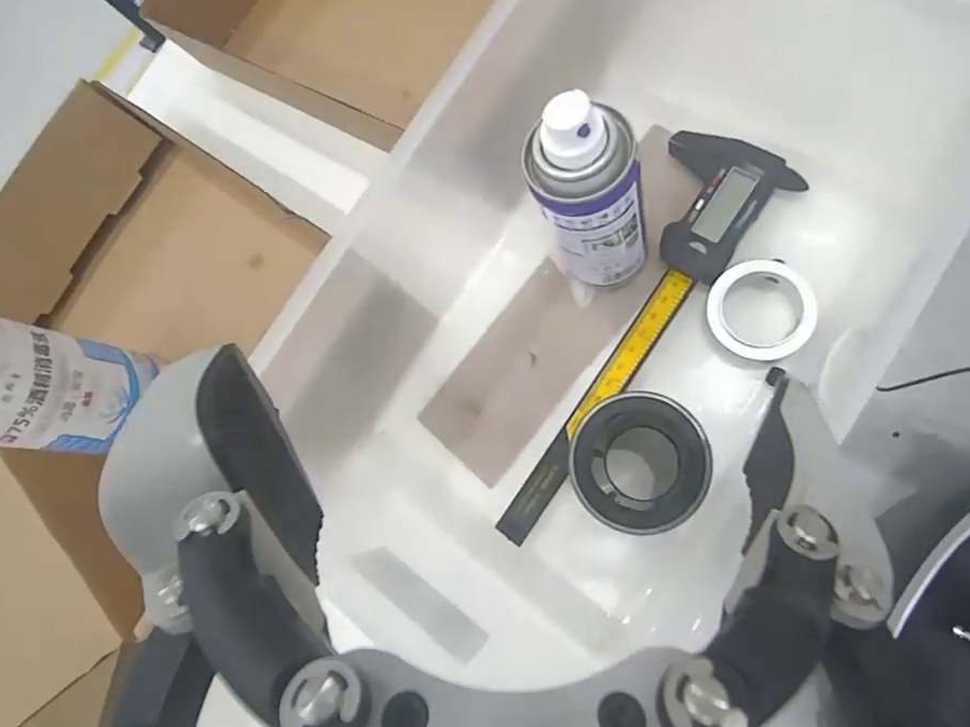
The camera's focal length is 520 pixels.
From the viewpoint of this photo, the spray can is 0.179 metres away.
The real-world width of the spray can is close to 0.040 metres.
